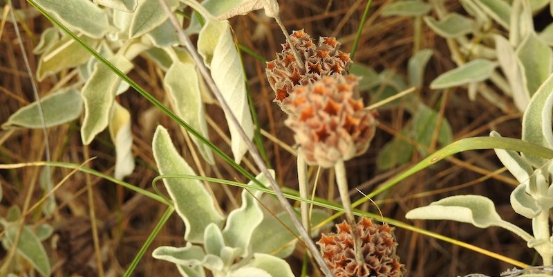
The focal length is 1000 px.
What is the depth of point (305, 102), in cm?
33.9
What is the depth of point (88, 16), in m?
0.531
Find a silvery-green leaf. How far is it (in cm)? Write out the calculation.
Pixel: (228, 79)
Opposite edges: (211, 21), (246, 151)
Span in the image = sqrt((246 - 211)^2 + (151 - 21)^2) = 135 px
Real span ≈ 6.0 cm
Distance from the camera = focal length * real span / span in the image = 1000 * 6.0 / 135 = 44.4 cm
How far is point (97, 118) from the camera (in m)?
0.527
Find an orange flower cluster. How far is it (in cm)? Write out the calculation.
Pixel: (330, 120)
Opposite edges: (314, 82), (345, 160)
Span in the image = sqrt((345 - 314)^2 + (160 - 82)^2) = 84 px
Real span ≈ 2.8 cm
Distance from the camera = focal length * real span / span in the image = 1000 * 2.8 / 84 = 33.3 cm
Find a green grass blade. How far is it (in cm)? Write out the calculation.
Pixel: (359, 213)
Opposite edges: (157, 177), (528, 266)
Span in the image = sqrt((528 - 157)^2 + (266 - 177)^2) = 382 px
Real span ≈ 18.0 cm
Distance from the camera = focal length * real span / span in the image = 1000 * 18.0 / 382 = 47.1 cm
